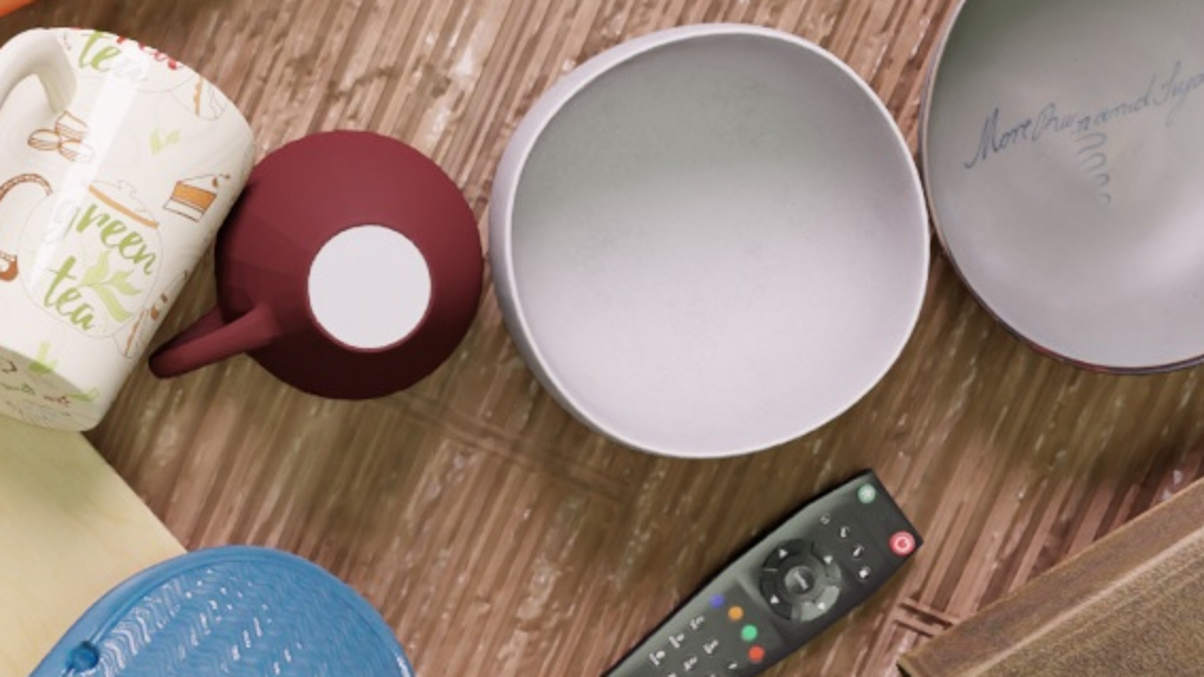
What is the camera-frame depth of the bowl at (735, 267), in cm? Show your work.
Opposite edges: (488, 240), (930, 240)
Physical span parallel to the image plane ≈ 13.9 cm
Span in the image = 930 - 488 = 442 px
Focal length ≈ 1950 px
Depth = focal length × physical span / span in the image = 1950 × 13.9 / 442 = 61.3 cm
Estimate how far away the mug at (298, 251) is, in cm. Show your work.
Opposite edges: (152, 354), (452, 354)
Physical span parallel to the image plane ≈ 9.2 cm
Span in the image = 452 - 152 = 300 px
Depth = focal length × physical span / span in the image = 1950 × 9.2 / 300 = 59.8 cm
